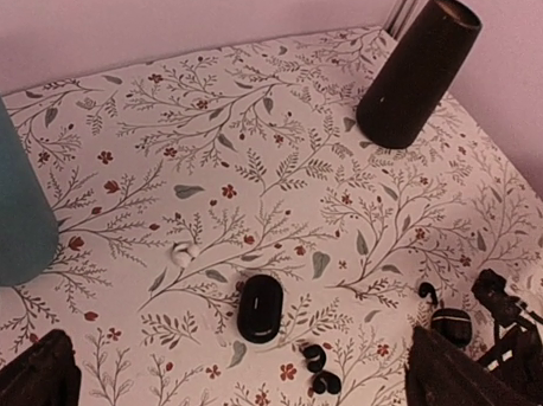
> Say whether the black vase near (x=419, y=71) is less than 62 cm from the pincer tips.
Yes.
